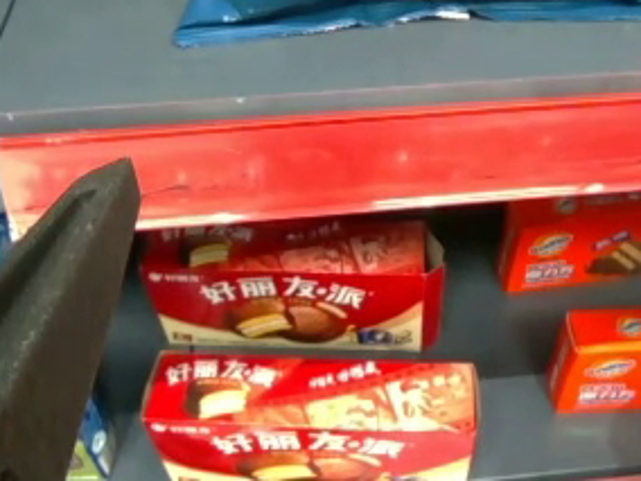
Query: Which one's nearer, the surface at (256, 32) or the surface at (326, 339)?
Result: surface at (256, 32)
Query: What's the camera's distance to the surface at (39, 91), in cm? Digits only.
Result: 27.9
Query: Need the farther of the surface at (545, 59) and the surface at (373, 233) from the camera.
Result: surface at (373, 233)
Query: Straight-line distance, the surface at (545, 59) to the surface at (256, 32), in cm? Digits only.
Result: 11.2
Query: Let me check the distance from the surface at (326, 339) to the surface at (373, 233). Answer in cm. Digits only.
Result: 10.7
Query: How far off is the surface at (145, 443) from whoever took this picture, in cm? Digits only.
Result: 60.6
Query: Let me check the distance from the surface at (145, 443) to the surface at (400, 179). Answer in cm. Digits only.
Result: 41.7
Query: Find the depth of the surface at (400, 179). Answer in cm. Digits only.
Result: 27.2
